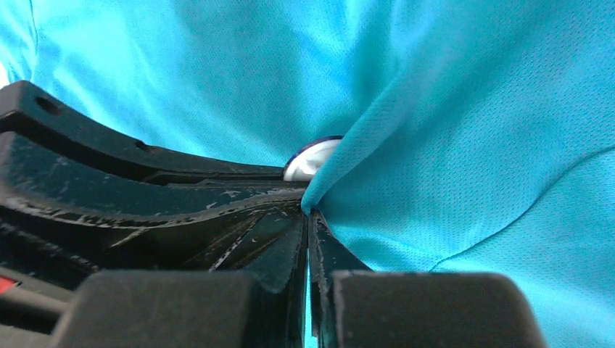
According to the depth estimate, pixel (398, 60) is thirteen centimetres from the camera.
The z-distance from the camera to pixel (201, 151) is twenty-one centimetres.
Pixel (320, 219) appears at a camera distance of thirteen centimetres.
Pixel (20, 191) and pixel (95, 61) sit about twenty-one centimetres from each other.
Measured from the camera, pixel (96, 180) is nine centimetres away.
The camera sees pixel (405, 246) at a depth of fifteen centimetres.
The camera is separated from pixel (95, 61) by twenty-three centimetres.
